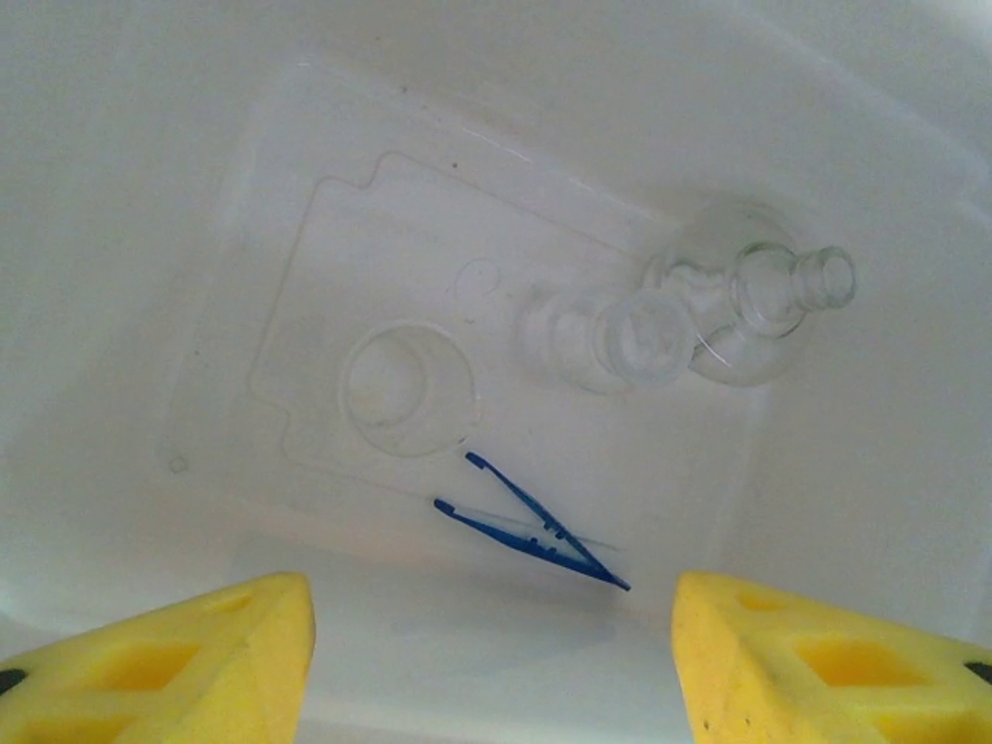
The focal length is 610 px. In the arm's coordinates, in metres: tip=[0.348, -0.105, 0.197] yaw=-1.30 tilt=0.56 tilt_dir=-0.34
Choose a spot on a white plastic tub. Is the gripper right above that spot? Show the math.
White plastic tub: pixel (191, 146)
Going straight down, the gripper lands at: (350, 455)
Error right in the picture ≈ -0.059 m
Error up in the picture ≈ 0.123 m
Picture right, in the arm's axes = (cos(yaw), sin(yaw)) = (cos(-1.30), sin(-1.30)) = (0.267, -0.964)
Picture up, in the arm's axes = (-sin(yaw), cos(yaw)) = (0.964, 0.267)
Move = error right · picture right + error up · picture up = -0.059 · (0.267, -0.964) + 0.123 · (0.964, 0.267) = (0.103, 0.090) m
Goal = tip + move = (0.348, -0.105) + (0.103, 0.090) = (0.451, -0.015) m
Length of the move = √(0.103² + 0.090²) = 0.137 m
Lined up (within 0.02 m)? 0.137 ≥ 0.02, so no
